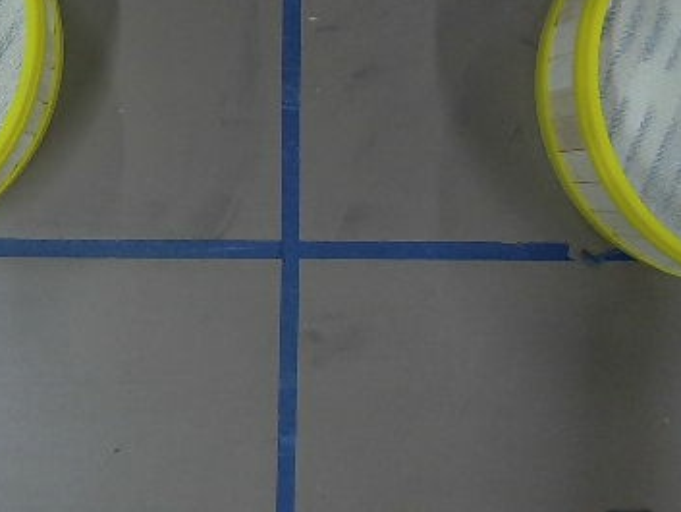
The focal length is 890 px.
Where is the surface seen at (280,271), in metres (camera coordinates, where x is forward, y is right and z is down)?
(0.482, -0.032, 0.008)

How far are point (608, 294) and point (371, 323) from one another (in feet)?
0.44

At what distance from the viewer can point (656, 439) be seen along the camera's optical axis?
1.698ft

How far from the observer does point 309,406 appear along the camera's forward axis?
0.49 m

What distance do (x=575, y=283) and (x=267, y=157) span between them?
18.4 centimetres

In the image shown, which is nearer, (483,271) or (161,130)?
(161,130)

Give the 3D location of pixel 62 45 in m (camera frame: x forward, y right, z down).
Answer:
(0.443, -0.142, -0.108)

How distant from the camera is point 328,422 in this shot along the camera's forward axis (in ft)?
1.61

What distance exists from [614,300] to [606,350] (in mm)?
28

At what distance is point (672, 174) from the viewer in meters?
0.48

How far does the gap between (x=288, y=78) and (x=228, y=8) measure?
49mm

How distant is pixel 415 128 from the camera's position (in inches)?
19.13

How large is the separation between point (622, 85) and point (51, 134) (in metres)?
0.30

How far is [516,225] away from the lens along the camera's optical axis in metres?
0.50

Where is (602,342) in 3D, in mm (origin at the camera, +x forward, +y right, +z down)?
(510, 144, 47)

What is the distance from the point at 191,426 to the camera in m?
0.48

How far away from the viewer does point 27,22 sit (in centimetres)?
38.8

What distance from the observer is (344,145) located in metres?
0.48

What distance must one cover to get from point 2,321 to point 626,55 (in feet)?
1.17

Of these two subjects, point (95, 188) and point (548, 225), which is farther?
point (548, 225)
